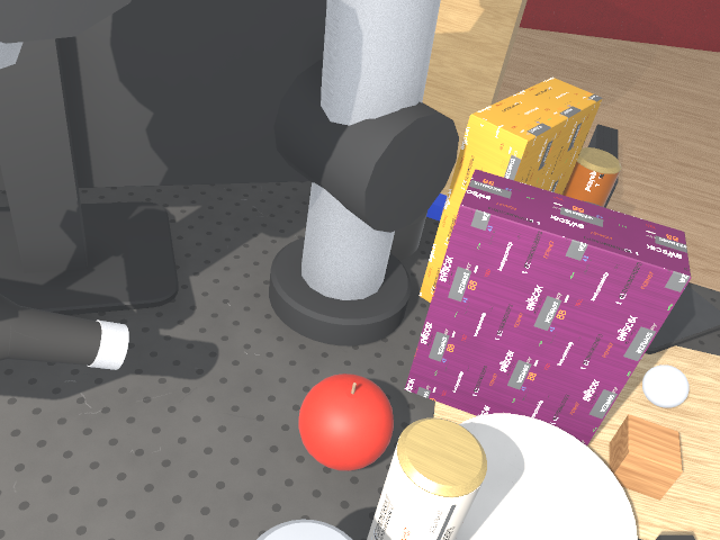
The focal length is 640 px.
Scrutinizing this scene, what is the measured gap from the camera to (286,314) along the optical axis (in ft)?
1.982

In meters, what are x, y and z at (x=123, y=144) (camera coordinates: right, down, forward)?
(-0.214, -0.113, 0.578)

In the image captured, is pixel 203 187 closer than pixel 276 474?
No

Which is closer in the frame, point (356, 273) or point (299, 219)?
point (356, 273)

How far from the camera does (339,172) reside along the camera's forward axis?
1.643 ft

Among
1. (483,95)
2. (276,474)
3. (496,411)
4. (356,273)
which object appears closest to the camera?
(276,474)

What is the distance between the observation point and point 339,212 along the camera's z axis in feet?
1.789

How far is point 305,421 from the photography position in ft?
1.560

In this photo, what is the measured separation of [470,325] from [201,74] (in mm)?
316

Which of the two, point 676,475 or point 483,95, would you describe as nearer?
point 676,475

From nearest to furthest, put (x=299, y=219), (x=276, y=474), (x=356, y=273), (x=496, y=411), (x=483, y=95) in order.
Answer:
(x=276, y=474), (x=496, y=411), (x=356, y=273), (x=299, y=219), (x=483, y=95)

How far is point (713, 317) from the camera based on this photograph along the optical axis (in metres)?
0.717

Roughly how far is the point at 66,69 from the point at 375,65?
0.259m

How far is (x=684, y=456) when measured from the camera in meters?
0.565

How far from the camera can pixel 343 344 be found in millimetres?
601

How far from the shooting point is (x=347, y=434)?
46.0 cm

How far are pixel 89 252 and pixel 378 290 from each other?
291 millimetres

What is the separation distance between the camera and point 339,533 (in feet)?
1.083

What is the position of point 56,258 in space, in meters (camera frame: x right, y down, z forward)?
(-0.285, -0.011, 0.602)

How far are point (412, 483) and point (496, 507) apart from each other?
169 mm

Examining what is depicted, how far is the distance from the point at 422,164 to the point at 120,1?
312 mm

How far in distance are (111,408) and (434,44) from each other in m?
1.346

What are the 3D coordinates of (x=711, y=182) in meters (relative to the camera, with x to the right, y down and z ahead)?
(1.357, -0.337, 2.468)
